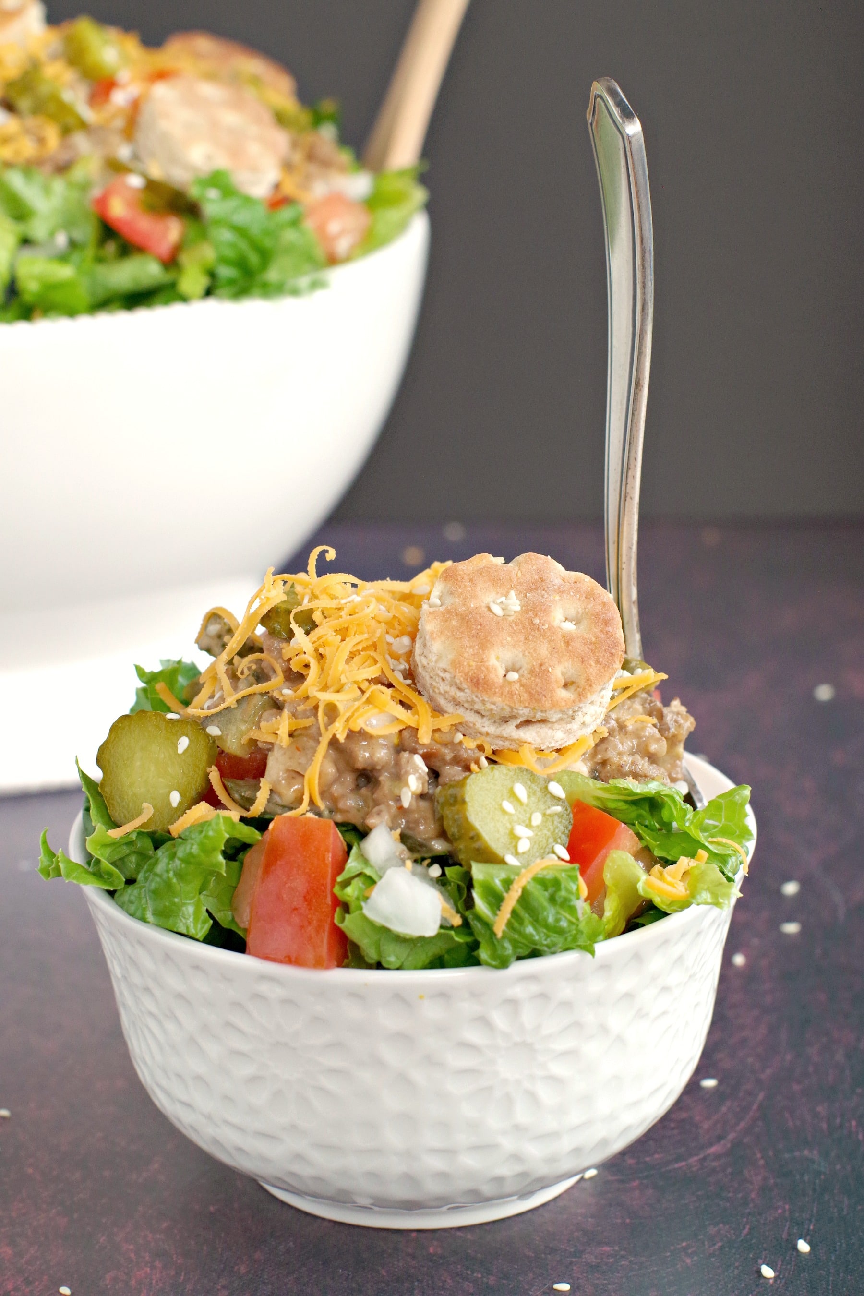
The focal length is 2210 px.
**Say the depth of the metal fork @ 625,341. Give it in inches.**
Approximately 17.3 inches.

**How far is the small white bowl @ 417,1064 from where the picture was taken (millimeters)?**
I'd say 389 millimeters.

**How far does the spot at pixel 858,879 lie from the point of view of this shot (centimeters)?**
The depth is 56.5 centimeters.

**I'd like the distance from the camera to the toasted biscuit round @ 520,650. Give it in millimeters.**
400 millimeters, roughly.

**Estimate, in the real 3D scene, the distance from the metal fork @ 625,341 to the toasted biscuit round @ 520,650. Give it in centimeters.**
Around 7.6 centimeters.

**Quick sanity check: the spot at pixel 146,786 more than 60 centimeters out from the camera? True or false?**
false

